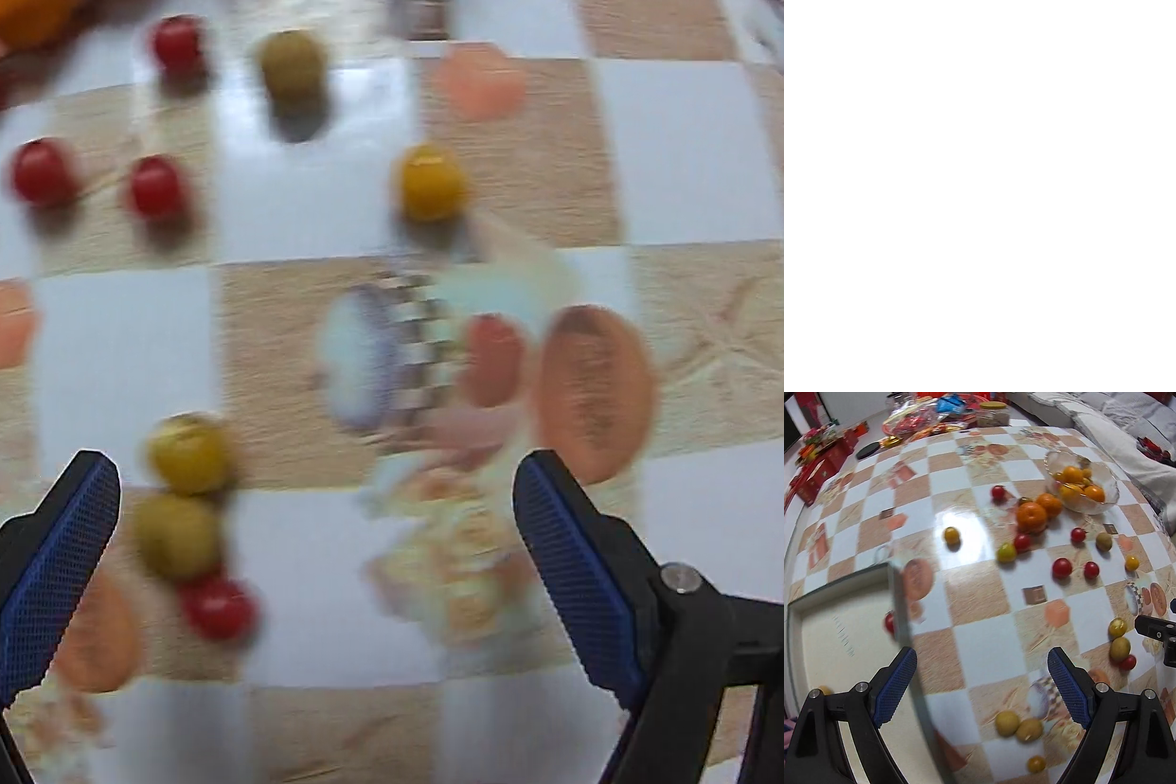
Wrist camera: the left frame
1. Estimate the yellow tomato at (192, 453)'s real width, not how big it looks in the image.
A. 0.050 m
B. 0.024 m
B. 0.024 m
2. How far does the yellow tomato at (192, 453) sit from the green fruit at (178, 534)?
0.022 m
